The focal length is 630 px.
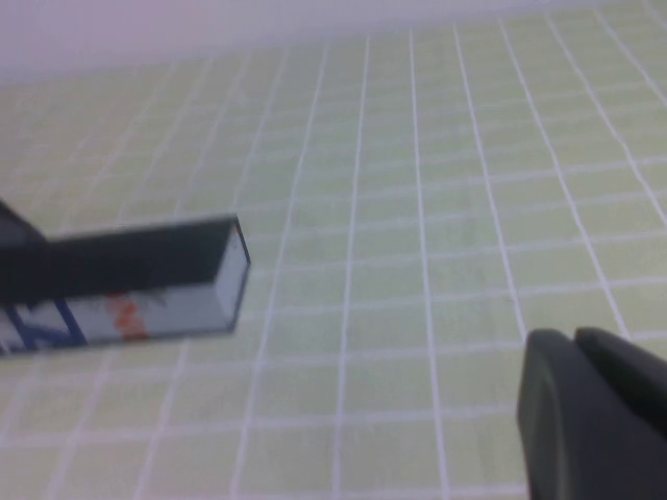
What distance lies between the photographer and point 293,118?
0.602 meters

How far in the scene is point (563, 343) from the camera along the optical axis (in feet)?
0.355

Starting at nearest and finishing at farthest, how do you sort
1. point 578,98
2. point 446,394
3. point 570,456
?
point 570,456
point 446,394
point 578,98

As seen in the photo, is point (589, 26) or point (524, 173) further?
point (589, 26)

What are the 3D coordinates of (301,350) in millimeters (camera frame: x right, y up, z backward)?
(-17, -49, -356)

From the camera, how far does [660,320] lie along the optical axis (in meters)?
0.323

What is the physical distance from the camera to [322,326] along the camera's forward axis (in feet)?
1.205

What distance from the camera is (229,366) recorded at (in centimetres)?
35.8

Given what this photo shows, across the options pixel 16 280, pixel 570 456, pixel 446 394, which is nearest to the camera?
pixel 570 456

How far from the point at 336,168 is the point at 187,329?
195 mm

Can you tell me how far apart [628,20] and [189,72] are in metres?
0.479

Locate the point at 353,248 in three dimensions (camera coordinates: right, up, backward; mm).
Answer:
(15, 10, -415)

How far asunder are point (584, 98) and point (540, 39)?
0.150 m

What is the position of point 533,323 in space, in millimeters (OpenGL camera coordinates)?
(107, -32, -337)

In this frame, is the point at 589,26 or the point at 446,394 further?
the point at 589,26

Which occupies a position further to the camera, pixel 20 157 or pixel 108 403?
pixel 20 157

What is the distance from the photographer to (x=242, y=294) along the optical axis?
0.405m

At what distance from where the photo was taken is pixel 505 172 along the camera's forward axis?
450 mm

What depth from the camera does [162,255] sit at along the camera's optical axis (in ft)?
1.255

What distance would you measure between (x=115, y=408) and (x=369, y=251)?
0.178 meters

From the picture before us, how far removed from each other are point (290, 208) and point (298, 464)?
0.709 feet

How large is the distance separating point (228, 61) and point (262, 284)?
0.439 m

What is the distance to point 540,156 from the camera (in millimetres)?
458
